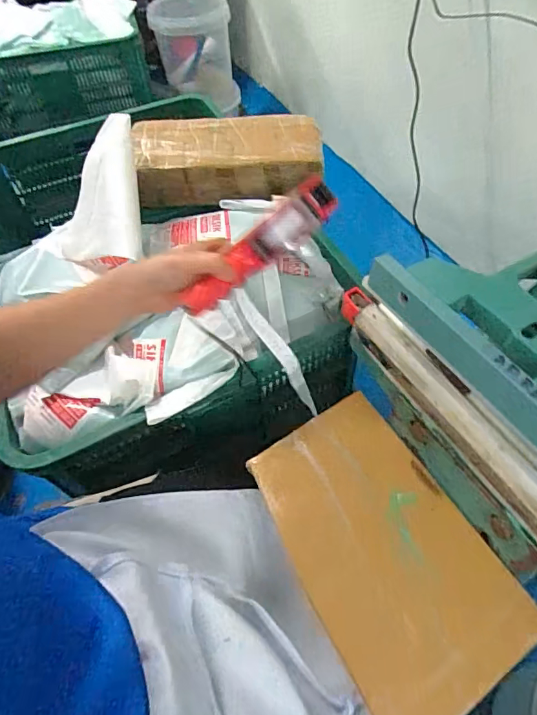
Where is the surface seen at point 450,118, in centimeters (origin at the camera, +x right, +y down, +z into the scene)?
(47.3, -62.3, 110.8)

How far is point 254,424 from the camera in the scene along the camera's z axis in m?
0.759

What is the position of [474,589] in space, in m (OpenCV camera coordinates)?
(0.196, 0.218, 0.451)

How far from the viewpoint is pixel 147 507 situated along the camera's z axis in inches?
18.48

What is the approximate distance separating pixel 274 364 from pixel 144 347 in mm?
170

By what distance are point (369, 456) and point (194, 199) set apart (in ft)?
1.656

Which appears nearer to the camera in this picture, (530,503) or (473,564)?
(530,503)

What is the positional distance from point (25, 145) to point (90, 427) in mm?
708

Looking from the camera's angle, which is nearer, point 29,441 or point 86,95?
point 29,441

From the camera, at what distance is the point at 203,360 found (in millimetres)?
587

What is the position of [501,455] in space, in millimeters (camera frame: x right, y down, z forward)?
(205, 84, 403)

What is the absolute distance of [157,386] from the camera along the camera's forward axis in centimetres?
59.6

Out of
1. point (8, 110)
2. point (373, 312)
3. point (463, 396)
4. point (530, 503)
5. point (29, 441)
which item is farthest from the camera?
point (8, 110)

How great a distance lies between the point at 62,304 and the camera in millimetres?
444

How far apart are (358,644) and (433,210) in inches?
48.67

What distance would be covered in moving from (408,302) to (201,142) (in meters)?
0.517

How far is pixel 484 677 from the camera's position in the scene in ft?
1.371

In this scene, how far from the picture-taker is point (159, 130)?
77.5 centimetres

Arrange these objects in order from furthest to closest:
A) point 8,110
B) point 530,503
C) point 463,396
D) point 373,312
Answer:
point 8,110
point 373,312
point 463,396
point 530,503

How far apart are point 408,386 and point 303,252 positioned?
382mm

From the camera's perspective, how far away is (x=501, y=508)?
0.422 metres

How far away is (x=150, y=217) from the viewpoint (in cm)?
78.5
